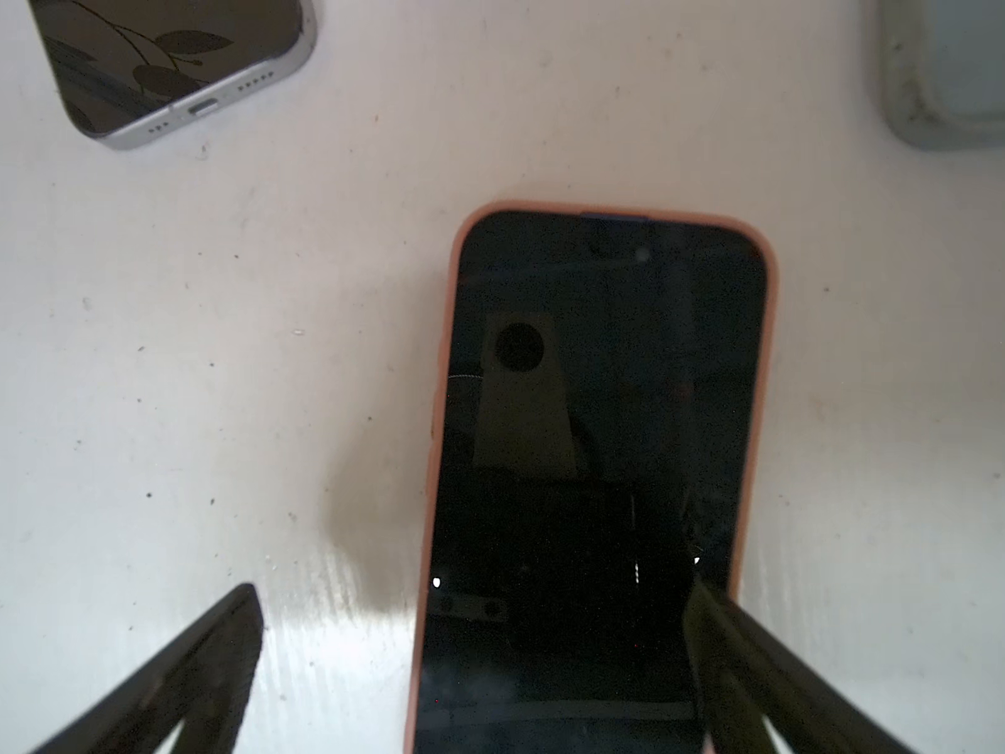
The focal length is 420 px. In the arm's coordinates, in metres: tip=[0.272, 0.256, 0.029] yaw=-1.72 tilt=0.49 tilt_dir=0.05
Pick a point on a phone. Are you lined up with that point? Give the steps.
Phone: at (151, 64)
Spot straight below the gripper: (475, 582)
Gap right in the picture ≈ -0.085 m
Gap up in the picture ≈ 0.126 m
Picture right, in the arm's axes = (cos(yaw), sin(yaw)) = (cos(-1.72), sin(-1.72)) = (-0.149, -0.989)
Picture up, in the arm's axes = (-sin(yaw), cos(yaw)) = (0.989, -0.149)
Move = gap right · picture right + gap up · picture up = -0.085 · (-0.149, -0.989) + 0.126 · (0.989, -0.149) = (0.137, 0.065) m
Goal = tip + move = (0.272, 0.256) + (0.137, 0.065) = (0.409, 0.321) m
Distance to move = √(0.137² + 0.065²) = 0.152 m
Lined up (within 0.02 m)? 0.152 ≥ 0.02, so no
